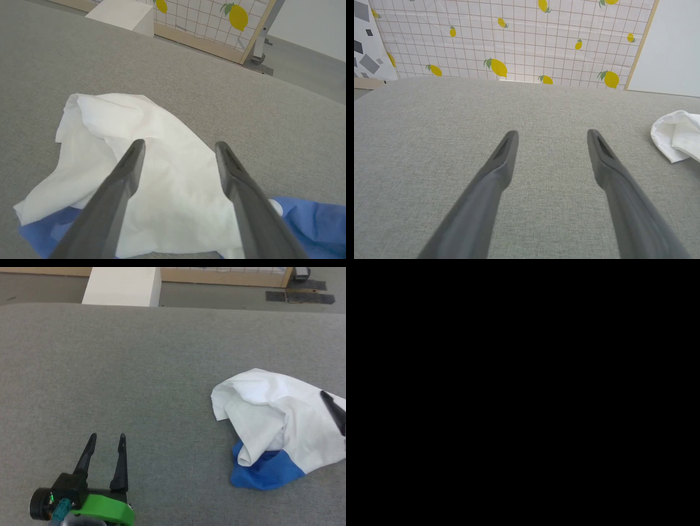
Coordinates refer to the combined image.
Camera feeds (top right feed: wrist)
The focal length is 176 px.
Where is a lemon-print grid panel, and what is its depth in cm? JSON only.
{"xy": [518, 36], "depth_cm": 82.1}
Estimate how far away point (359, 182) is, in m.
0.183
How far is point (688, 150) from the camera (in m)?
0.227
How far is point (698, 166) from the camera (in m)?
0.234
